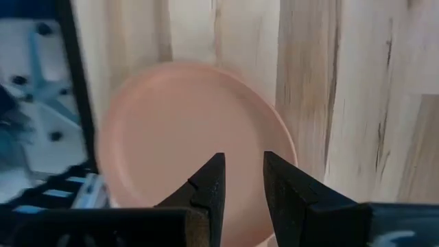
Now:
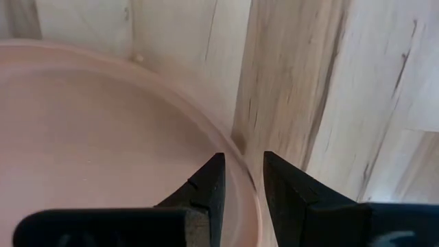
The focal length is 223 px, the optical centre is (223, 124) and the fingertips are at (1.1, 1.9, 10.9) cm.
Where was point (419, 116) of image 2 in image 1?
[414, 84]
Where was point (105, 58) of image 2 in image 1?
[203, 65]
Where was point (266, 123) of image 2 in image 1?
[297, 99]
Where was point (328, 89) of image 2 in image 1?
[337, 71]
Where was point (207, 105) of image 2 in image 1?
[259, 89]
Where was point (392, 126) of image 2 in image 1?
[393, 93]
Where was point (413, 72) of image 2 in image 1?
[398, 53]
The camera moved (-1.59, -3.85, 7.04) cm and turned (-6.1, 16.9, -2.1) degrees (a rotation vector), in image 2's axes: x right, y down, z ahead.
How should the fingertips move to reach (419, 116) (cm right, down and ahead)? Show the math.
Same point in image 1: (414, 84)
Lens distortion: small
Corrected for the turn = (414, 84) rotated by (6.1, -16.9, 2.1) degrees = (325, 73)
Disparity in x = 325 - 419 = -94 px
Pixels from centre = 325 - 223 = 102 px
Depth = (focal length * move right - pixels from centre * move ahead) / disparity = (223 * (-1.59) - 102 * 7.04) / (-94) = (-354.57 - 718.08) / (-94) = -1072.65 / (-94) = 11.4 cm
Right of the camera = (x - centre x) * depth / focal length = (419 - 223) * 11.4 / 223 = 10.0 cm
Down from the camera = (y - centre y) * depth / focal length = (116 - 124) * 11.4 / 223 = -0.4 cm
From the fingertips = (right, down, depth) - fingertips = (10.0, -0.4, 11.4) - (1.1, 1.9, 10.9) = (8.9, -2.3, 0.5) cm
Between the fingers? no
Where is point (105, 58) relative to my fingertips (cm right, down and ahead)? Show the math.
Same point in image 1: (203, 65)
Lens distortion: small
Corrected for the turn = (203, 65) rotated by (6.1, -16.9, 2.1) degrees = (134, 31)
Disparity in x = 134 - 105 = 29 px
Pixels from centre = 134 - 223 = -89 px
Depth = (focal length * move right - pixels from centre * move ahead) / disparity = (223 * (-1.59) - (-89) * 7.04) / 29 = (-354.57 - (-626.56)) / 29 = 271.99 / 29 = 9.4 cm
Right of the camera = (x - centre x) * depth / focal length = (105 - 223) * 9.4 / 223 = -5.0 cm
Down from the camera = (y - centre y) * depth / focal length = (58 - 124) * 9.4 / 223 = -2.8 cm
From the fingertips = (right, down, depth) - fingertips = (-5.0, -2.8, 9.4) - (1.1, 1.9, 10.9) = (-6.1, -4.7, -1.5) cm
Between the fingers? no
